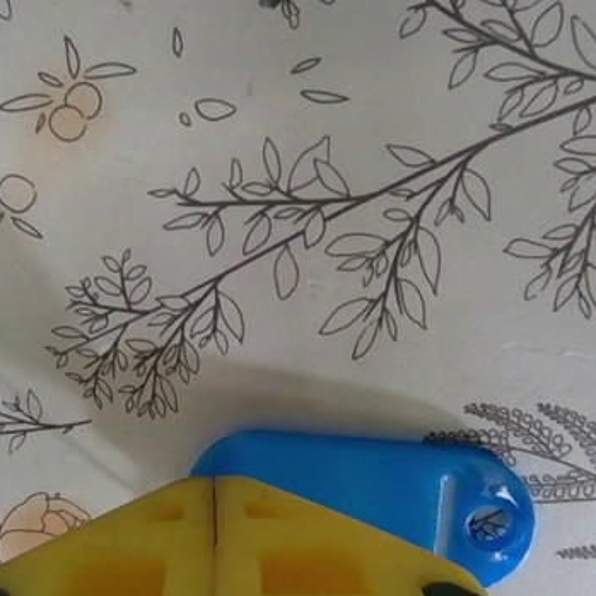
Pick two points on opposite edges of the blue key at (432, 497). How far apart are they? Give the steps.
Physical size ≈ 4.2 cm
Edges: (254, 430), (534, 536)
Apparent size = √((534 - 254)² + (536 - 430)²) = 299 px
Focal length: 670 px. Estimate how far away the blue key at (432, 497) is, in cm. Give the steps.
Depth = focal length × physical size / apparent size = 670 × 4.2 / 299 = 9.4 cm
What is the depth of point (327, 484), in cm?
9.5
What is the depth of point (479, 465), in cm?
9.2
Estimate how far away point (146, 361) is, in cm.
9.8
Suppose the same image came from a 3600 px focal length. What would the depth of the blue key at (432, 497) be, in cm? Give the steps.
Depth = focal length × physical size / apparent size = 3600 × 4.2 / 299 = 50.6 cm
